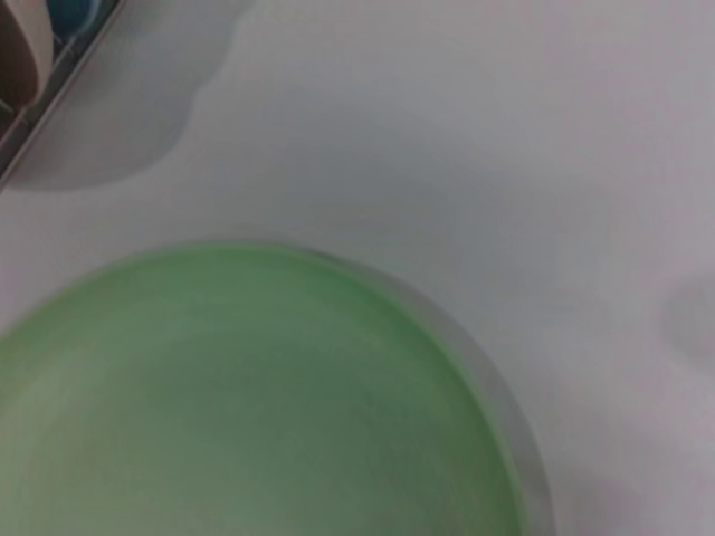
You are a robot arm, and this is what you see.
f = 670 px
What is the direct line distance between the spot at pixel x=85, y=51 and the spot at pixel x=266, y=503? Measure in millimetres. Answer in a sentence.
The 3D distance between the spot at pixel x=85, y=51 and the spot at pixel x=266, y=503 comes to 226 millimetres.

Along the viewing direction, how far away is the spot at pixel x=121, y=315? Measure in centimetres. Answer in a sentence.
The estimated depth of the spot at pixel x=121, y=315 from the camera is 27.6 centimetres.

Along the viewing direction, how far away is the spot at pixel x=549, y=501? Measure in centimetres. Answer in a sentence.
In this image, the depth of the spot at pixel x=549, y=501 is roughly 23.3 centimetres.

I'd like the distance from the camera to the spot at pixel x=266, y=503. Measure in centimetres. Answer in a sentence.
From the lens, the spot at pixel x=266, y=503 is about 25.3 centimetres away.

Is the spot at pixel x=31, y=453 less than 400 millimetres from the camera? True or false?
True

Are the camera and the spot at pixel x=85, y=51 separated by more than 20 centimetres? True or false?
True

